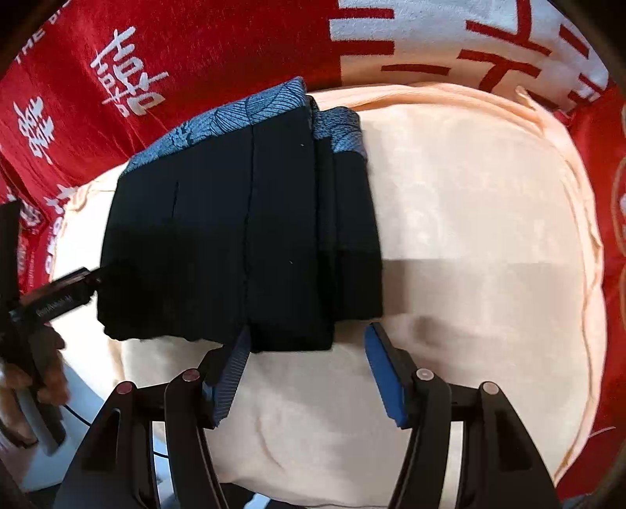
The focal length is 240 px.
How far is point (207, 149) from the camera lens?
164 millimetres

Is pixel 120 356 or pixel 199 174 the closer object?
pixel 199 174

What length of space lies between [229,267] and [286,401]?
119 millimetres

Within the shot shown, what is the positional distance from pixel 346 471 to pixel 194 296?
197 mm

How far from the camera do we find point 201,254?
0.15 meters

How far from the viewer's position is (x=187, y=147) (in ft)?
0.56

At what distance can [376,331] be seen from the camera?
10.1cm

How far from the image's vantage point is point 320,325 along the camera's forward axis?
0.406 ft

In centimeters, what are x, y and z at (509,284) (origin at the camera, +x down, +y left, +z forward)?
(1.5, -16.5, 14.4)

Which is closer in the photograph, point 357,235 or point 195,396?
point 195,396

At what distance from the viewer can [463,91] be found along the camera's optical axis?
0.17 m

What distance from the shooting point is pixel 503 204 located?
153 millimetres

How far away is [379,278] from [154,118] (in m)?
0.35

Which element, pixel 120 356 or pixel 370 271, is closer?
pixel 370 271

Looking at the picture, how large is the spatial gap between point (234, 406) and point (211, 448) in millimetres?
79

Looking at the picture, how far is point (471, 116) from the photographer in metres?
0.17

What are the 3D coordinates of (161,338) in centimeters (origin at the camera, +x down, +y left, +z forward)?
(8.0, 16.1, 22.2)

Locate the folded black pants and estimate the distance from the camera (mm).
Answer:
(243, 235), 140 mm

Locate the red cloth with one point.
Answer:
[196, 47]
